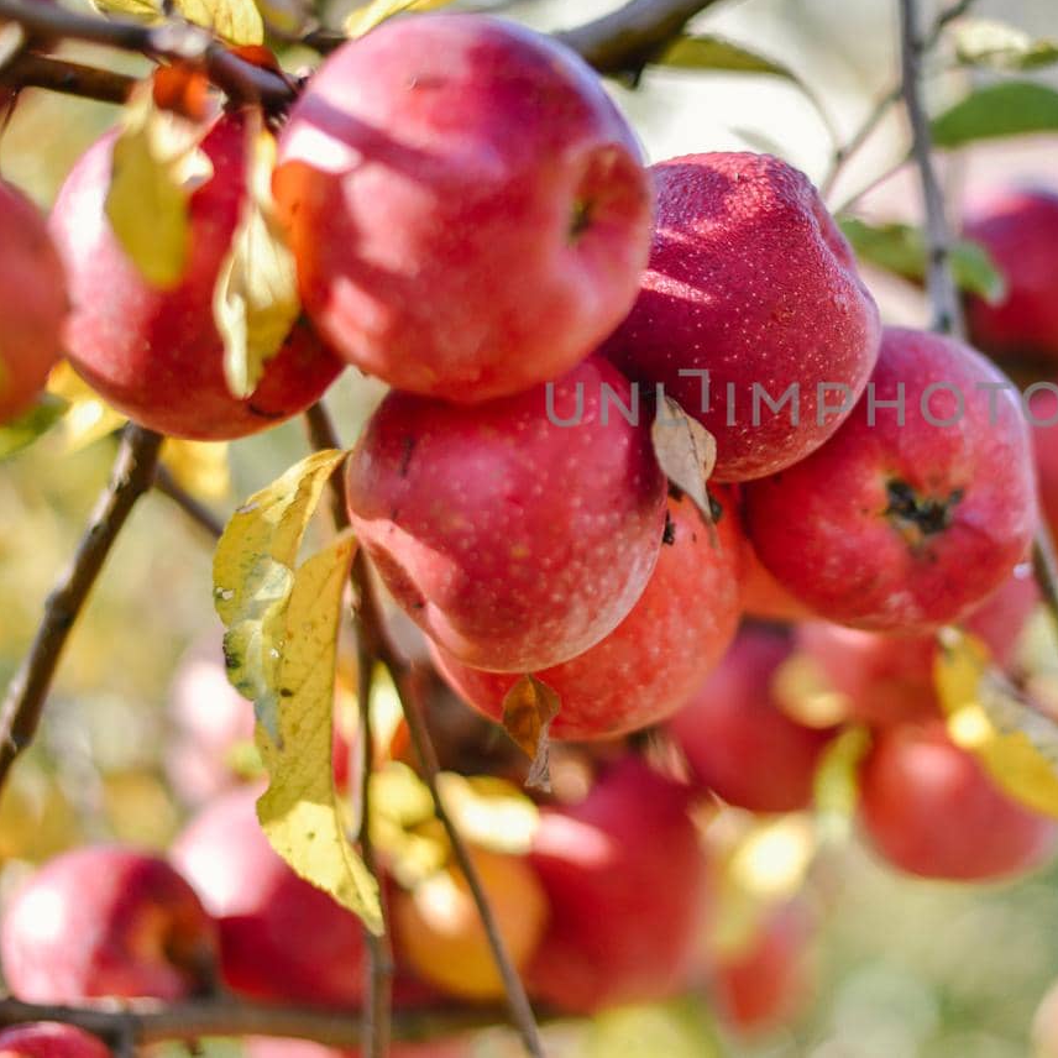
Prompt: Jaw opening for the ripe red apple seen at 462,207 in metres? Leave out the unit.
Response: 0.075

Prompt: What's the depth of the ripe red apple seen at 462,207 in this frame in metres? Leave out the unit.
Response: 0.431

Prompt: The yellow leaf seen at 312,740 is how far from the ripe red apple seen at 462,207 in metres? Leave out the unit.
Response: 0.122

